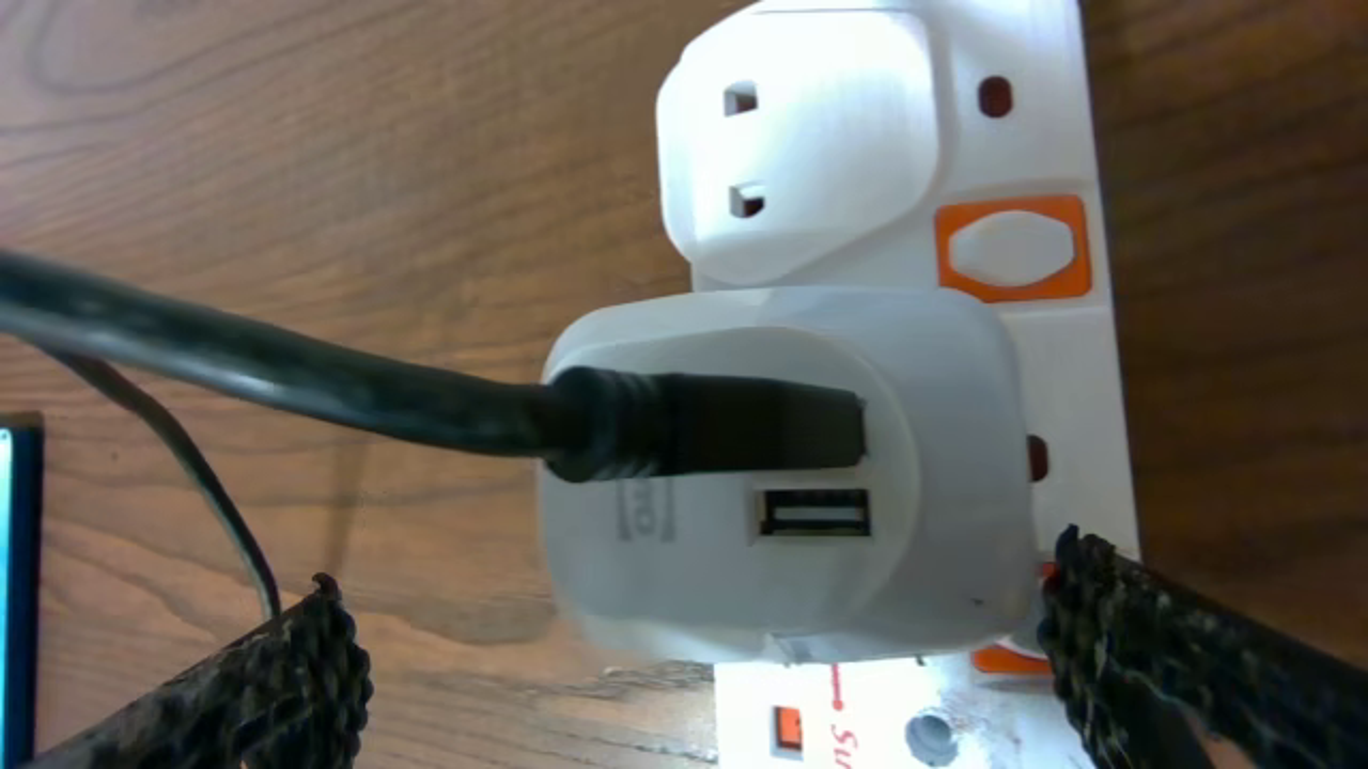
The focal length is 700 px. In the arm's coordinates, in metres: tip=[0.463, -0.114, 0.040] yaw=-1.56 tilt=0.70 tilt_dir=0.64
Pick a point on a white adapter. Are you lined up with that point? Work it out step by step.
White adapter: at (862, 562)
Spot straight below the gripper: (675, 635)
Offset right in the image ≈ 0.027 m
Offset up in the image ≈ 0.013 m
Image right, in the arm's axes = (cos(yaw), sin(yaw)) = (cos(-1.56), sin(-1.56)) = (0.011, -1.000)
Image up, in the arm's axes = (-sin(yaw), cos(yaw)) = (1.000, 0.011)
Move = offset right · image right + offset up · image up = 0.027 · (0.011, -1.000) + 0.013 · (1.000, 0.011) = (0.013, -0.027) m
Target = tip + move = (0.463, -0.114) + (0.013, -0.027) = (0.476, -0.141) m
Length of the move = √(0.013² + (-0.027)²) = 0.030 m
Lined up (within 0.02 m)? 0.030 ≥ 0.02, so no
